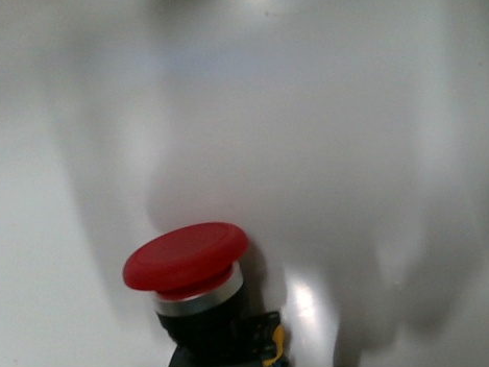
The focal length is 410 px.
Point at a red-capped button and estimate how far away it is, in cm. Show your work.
Location: (188, 258)
Endpoints: (129, 257), (239, 257)
Size in pixels = 239 - 129 = 110 px
Real size ~ 3.3 cm
Distance from the camera = focal length * real size / size in pixels = 410 * 3.3 / 110 = 12.3 cm
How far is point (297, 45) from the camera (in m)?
0.120
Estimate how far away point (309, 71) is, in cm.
12.2
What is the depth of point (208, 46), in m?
0.121
